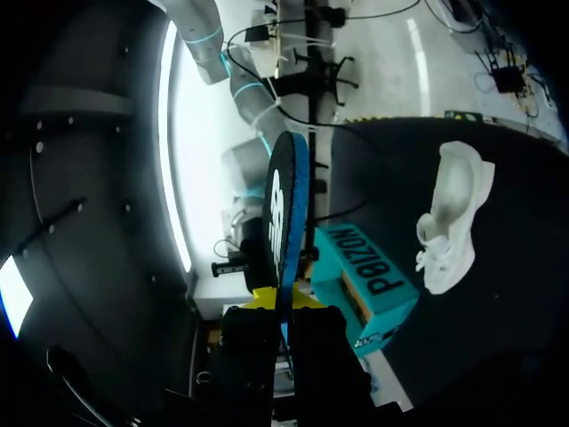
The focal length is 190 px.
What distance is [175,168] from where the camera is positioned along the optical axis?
2802 mm

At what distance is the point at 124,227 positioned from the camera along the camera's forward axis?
2202 mm

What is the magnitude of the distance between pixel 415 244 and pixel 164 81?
3.344 meters

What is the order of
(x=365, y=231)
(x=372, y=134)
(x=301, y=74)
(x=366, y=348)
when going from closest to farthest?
1. (x=366, y=348)
2. (x=372, y=134)
3. (x=365, y=231)
4. (x=301, y=74)

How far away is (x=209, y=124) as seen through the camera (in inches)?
102.23

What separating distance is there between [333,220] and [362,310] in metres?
0.443

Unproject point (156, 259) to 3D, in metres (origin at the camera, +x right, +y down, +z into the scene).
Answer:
(-2.475, 0.781, 2.919)

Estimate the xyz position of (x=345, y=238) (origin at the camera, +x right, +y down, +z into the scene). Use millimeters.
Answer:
(200, 68, 601)

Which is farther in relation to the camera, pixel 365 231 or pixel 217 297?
pixel 217 297

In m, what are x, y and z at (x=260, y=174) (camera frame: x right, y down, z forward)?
(-0.048, -0.083, 0.348)

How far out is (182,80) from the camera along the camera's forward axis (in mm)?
2181

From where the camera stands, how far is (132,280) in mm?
2286

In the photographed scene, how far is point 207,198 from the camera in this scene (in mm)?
3099

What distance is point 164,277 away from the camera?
3.115 meters

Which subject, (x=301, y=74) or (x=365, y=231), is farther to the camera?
(x=301, y=74)

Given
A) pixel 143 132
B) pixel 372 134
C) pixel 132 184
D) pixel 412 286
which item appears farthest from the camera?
pixel 132 184

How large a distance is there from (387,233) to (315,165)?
2762mm

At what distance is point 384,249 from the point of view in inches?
20.15

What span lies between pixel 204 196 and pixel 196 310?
2.376 metres

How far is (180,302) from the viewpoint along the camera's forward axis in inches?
125.85

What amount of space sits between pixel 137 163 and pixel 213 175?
140.9 cm

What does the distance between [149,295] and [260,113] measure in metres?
3.823

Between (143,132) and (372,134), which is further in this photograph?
(143,132)
